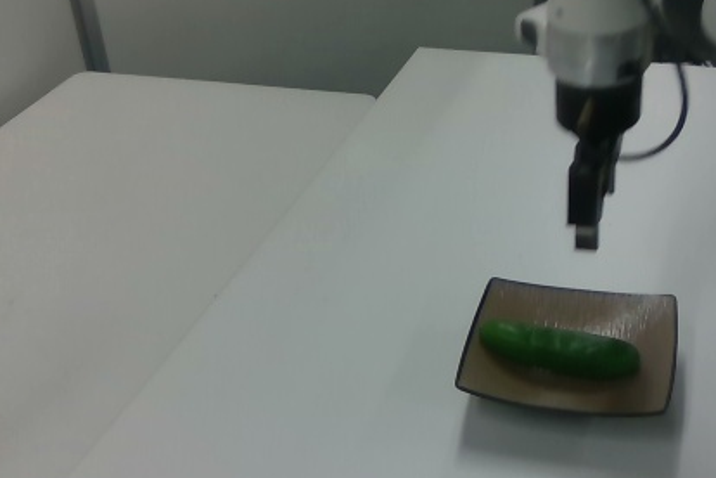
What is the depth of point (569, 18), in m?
0.85
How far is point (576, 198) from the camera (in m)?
0.93
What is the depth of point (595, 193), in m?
0.92
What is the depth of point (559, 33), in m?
0.86
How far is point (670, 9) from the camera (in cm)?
75.9
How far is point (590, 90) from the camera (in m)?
0.92
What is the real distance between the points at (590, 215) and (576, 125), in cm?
7.9
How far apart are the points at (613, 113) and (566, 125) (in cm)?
4.4
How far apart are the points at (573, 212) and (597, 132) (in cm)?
7.2
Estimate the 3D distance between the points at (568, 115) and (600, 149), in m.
0.04
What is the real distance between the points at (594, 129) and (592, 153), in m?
0.03
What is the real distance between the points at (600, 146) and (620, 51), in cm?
9.6
